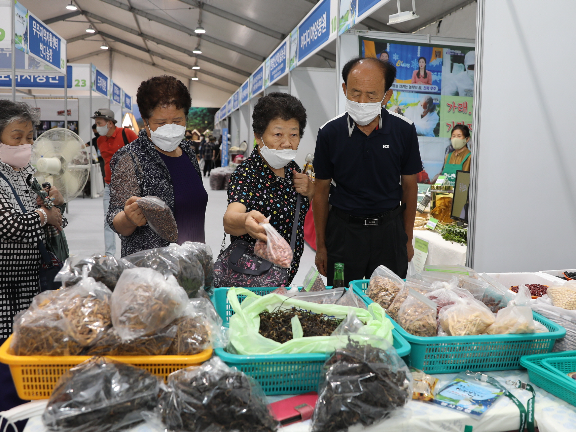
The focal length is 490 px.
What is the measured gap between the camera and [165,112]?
2.05 m

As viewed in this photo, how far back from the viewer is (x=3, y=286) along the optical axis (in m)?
2.03

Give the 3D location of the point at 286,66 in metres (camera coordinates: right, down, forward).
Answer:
(-0.02, -2.28, 7.29)

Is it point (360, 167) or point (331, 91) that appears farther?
point (331, 91)

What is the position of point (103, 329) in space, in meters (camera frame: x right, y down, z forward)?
(-0.43, 0.26, 1.15)

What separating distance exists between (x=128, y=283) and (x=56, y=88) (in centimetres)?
1077

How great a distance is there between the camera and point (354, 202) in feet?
7.88

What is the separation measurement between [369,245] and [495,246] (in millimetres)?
824

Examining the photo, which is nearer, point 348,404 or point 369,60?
point 348,404

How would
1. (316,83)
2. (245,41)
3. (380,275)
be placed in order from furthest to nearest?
(245,41)
(316,83)
(380,275)

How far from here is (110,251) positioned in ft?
18.0

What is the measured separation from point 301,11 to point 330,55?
2.88m

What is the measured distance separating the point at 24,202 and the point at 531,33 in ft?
8.79

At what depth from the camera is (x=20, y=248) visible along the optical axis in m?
2.05

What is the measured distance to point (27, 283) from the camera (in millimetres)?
2108

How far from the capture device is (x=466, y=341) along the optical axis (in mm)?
1347

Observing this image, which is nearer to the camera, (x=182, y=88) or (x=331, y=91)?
(x=182, y=88)

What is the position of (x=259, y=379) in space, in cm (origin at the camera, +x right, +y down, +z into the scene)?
(-7, 40, 122)

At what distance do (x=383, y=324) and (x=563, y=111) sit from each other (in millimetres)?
2043

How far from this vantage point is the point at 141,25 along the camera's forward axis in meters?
17.4

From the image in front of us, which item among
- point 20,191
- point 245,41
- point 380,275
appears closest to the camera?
point 380,275

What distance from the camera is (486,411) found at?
1.19 m

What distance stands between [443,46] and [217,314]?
4665mm
